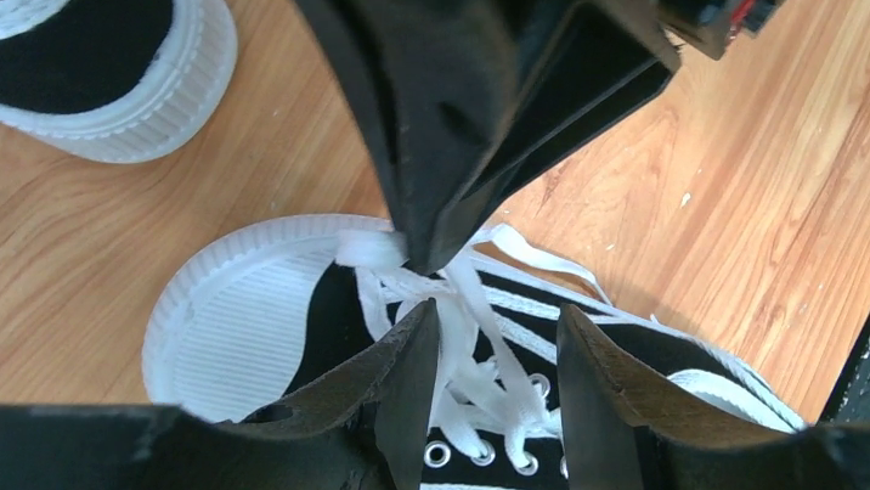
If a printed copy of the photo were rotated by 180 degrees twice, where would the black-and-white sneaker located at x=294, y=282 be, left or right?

left

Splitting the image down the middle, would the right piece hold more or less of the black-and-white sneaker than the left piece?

less

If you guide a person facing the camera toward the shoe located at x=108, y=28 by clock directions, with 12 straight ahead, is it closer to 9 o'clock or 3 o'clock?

3 o'clock

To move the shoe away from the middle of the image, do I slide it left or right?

left

